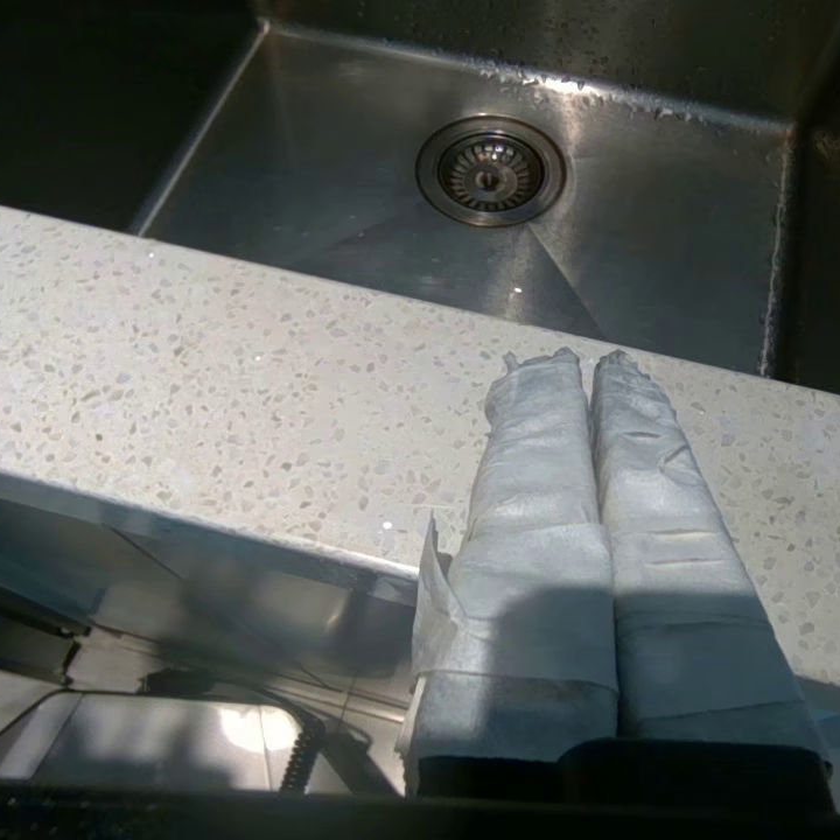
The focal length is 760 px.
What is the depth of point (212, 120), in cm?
65.0
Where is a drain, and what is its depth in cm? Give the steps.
Pixel: (488, 161)
Opposite edges: (417, 171), (562, 171)
Span in pixels = 562 - 417 = 145 px
Real span ≈ 12.2 cm
Distance = focal length × real span / span in pixels = 760 × 12.2 / 145 = 63.9 cm
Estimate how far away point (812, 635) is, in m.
0.22
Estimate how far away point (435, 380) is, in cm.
26.3
